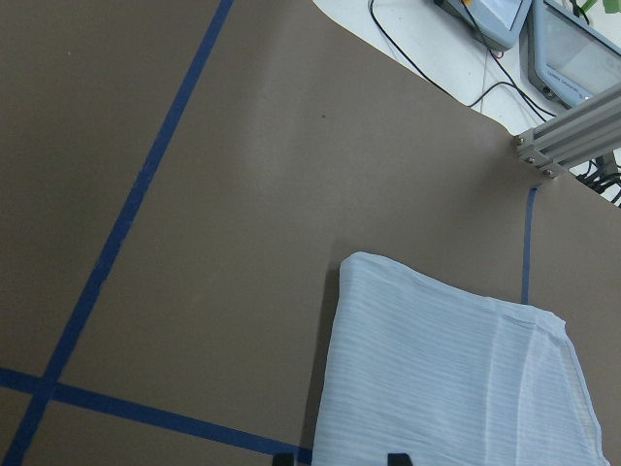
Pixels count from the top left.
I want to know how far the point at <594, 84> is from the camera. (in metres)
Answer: 0.851 metres
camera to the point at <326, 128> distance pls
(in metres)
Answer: 0.424 metres
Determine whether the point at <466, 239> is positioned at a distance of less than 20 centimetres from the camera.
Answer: no
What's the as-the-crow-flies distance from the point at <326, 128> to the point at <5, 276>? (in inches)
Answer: 11.0 inches
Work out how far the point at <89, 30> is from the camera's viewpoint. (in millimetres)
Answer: 342 millimetres
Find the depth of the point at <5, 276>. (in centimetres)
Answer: 27.4 centimetres
